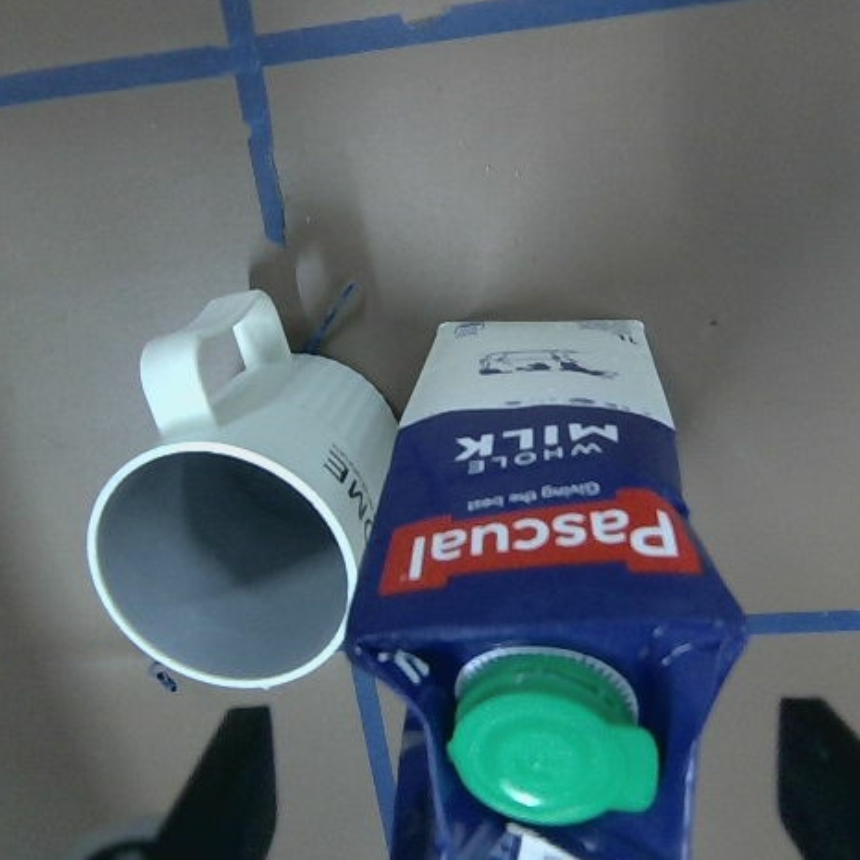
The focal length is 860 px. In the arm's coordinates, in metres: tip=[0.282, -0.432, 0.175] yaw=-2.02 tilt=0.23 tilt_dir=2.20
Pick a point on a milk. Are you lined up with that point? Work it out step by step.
Milk: at (546, 548)
Where the gripper would land: (520, 725)
Gap right in the picture ≈ 0.004 m
Gap up in the picture ≈ 0.030 m
Picture right, in the arm's axes = (cos(yaw), sin(yaw)) = (cos(-2.02), sin(-2.02)) = (-0.434, -0.901)
Picture up, in the arm's axes = (-sin(yaw), cos(yaw)) = (0.901, -0.434)
Move = gap right · picture right + gap up · picture up = 0.004 · (-0.434, -0.901) + 0.030 · (0.901, -0.434) = (0.025, -0.017) m
New position = tip + move = (0.282, -0.432) + (0.025, -0.017) = (0.307, -0.449) m
Length of the move = √(0.025² + (-0.017)²) = 0.030 m
Lined up (within 0.02 m)? 0.030 ≥ 0.02, so no
